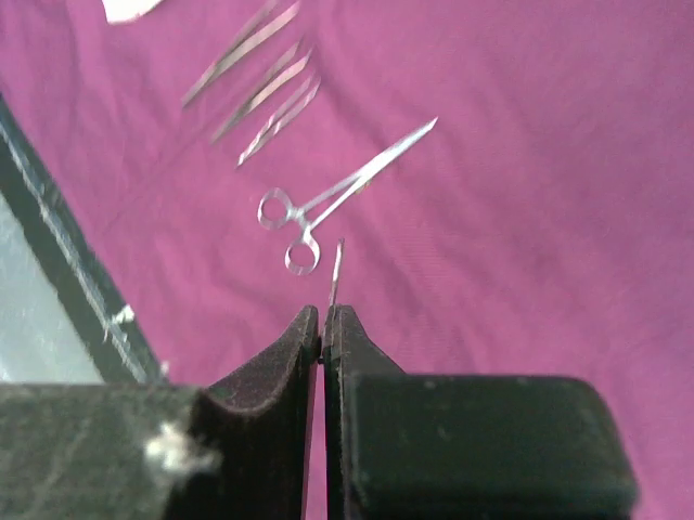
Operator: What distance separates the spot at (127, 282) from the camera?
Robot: ~0.42 m
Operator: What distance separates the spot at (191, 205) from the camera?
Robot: ~0.38 m
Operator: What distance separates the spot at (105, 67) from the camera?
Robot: ~0.39 m
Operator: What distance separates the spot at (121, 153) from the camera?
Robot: ~0.40 m
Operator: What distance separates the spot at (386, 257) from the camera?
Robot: ~0.32 m
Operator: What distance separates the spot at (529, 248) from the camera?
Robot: ~0.29 m
